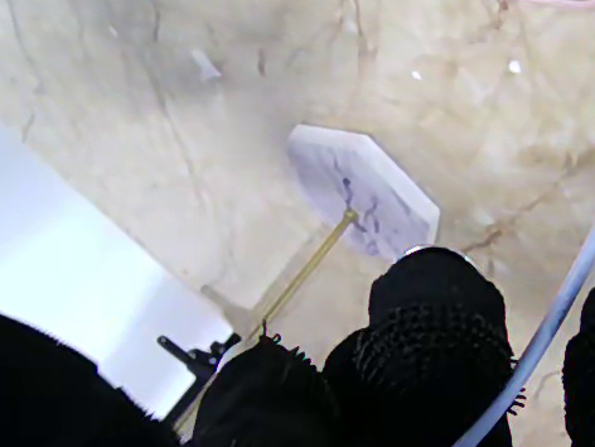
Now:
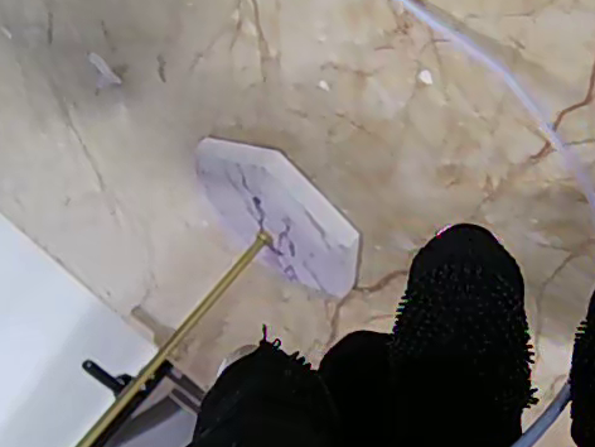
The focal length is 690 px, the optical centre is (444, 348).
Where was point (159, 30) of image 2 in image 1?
[262, 28]
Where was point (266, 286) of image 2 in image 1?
[345, 262]
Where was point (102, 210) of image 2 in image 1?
[188, 193]
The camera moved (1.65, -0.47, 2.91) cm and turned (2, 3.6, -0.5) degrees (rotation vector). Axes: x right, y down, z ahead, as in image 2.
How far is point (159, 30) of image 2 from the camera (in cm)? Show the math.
Same point in image 1: (262, 28)
Lens distortion: small
Without the rotation = (262, 28) rotated by (-2, -3.6, 0.5) degrees = (221, 49)
Parallax in x = 221 - 159 = 62 px
Pixels from centre = 221 - 444 = -223 px
Depth = (focal length * move right - pixels from centre * move ahead) / parallax = (690 * 1.65 - (-223) * 2.91) / 62 = (1138.5 - (-648.93)) / 62 = 1787.43 / 62 = 28.8 cm
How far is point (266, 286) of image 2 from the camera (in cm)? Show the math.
Same point in image 1: (345, 262)
Lens distortion: small
Without the rotation = (345, 262) rotated by (-2, -3.6, 0.5) degrees = (301, 285)
Parallax in x = 301 - 266 = 35 px
Pixels from centre = 301 - 444 = -143 px
Depth = (focal length * move right - pixels from centre * move ahead) / parallax = (690 * 1.65 - (-143) * 2.91) / 35 = (1138.5 - (-416.13)) / 35 = 1554.63 / 35 = 44.4 cm
